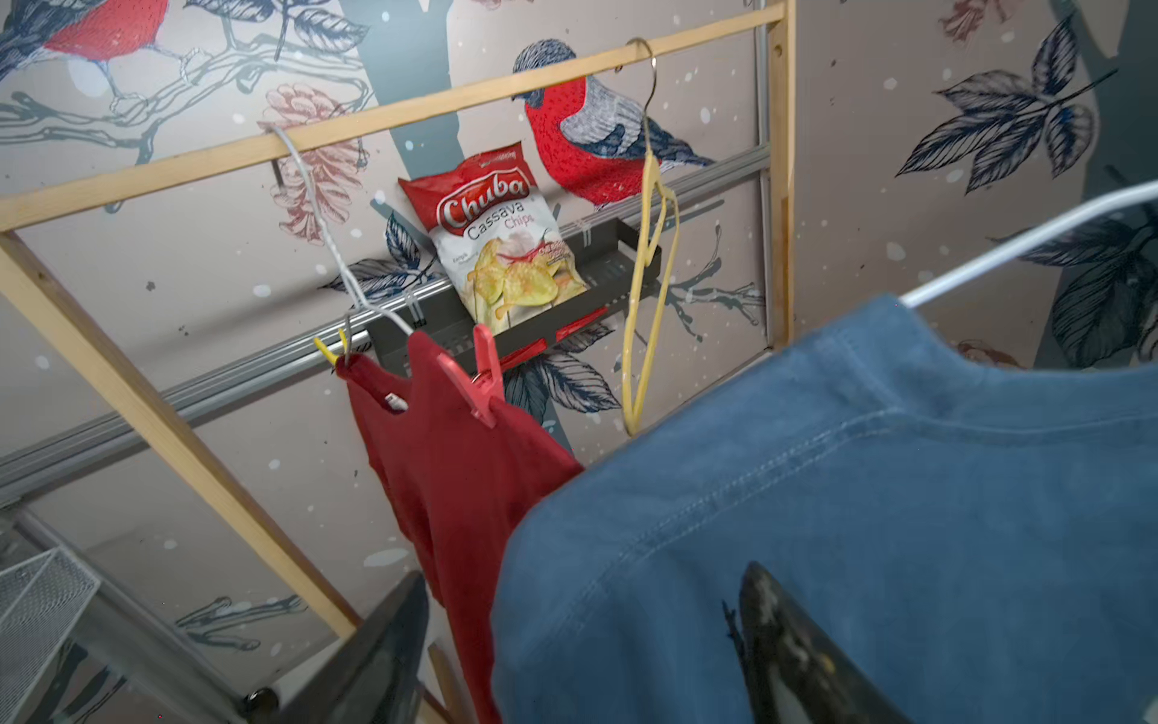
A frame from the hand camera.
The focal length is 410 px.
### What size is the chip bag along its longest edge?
The longest side of the chip bag is approximately 23.1 centimetres.

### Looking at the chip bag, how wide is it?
The width of the chip bag is 16.2 centimetres.

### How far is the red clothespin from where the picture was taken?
Relative to the camera, the red clothespin sits at a depth of 20.4 centimetres.

